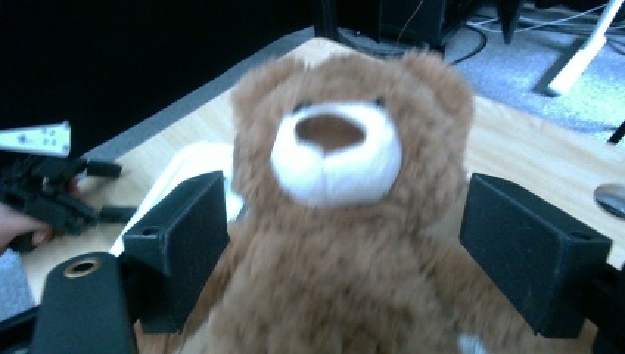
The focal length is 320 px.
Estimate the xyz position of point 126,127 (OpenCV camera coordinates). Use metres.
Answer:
(-0.805, -0.212, 1.380)

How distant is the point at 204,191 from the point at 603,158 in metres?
0.482

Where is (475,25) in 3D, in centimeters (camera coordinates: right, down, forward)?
(89.9, -83.0, 175.0)

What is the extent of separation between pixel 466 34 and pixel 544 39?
369 millimetres

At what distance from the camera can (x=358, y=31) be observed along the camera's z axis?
149.9 cm

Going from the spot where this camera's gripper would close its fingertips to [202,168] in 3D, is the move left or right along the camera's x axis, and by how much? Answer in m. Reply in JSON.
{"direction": "left", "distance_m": 0.165}

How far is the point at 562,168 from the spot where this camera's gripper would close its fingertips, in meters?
0.394

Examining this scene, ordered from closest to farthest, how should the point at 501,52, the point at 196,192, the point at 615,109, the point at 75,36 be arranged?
the point at 196,192 → the point at 75,36 → the point at 615,109 → the point at 501,52

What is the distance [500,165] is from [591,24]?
6.086ft

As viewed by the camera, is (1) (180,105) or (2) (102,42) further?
(1) (180,105)

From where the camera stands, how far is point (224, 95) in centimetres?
57.2

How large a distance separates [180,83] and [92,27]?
384 millimetres

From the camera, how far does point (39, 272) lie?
37.9 cm

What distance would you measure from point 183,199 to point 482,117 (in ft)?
1.542

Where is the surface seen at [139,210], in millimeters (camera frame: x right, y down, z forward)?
(-228, 44, 421)

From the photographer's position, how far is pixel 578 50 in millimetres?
1449

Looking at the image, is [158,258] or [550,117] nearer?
[158,258]

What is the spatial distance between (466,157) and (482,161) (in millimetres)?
20

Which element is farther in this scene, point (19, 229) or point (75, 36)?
point (75, 36)

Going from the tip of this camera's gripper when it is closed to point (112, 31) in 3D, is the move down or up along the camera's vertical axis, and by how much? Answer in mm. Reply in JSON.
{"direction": "up", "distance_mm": 529}

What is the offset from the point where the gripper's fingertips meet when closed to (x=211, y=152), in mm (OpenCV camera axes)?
(-158, -42, 365)

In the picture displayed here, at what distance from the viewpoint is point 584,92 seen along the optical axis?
133.0 centimetres

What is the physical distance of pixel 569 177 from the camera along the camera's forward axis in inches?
14.58

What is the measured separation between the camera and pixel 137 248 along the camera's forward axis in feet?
0.215

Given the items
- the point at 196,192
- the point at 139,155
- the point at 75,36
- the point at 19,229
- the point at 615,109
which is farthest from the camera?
the point at 615,109

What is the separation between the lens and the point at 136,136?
4.524 feet

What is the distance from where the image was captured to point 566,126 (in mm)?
1223
